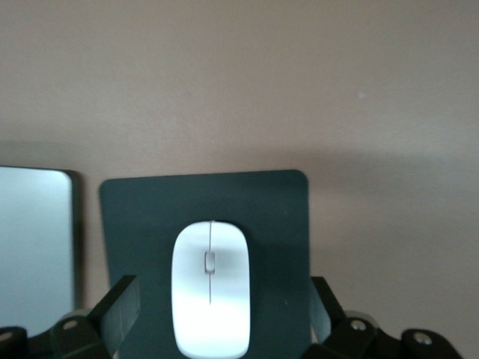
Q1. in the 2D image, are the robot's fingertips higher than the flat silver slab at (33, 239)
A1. No.

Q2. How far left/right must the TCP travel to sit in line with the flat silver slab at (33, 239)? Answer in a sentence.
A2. It comes to 15 centimetres to the left.

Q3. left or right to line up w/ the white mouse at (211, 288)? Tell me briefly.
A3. Left, as far as I can tell.

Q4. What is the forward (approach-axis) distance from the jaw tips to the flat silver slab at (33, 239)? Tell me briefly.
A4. Close to 6 centimetres.

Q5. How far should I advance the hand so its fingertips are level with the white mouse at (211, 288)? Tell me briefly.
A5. Something like 5 centimetres.

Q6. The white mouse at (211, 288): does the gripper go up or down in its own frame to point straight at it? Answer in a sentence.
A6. Shift down.

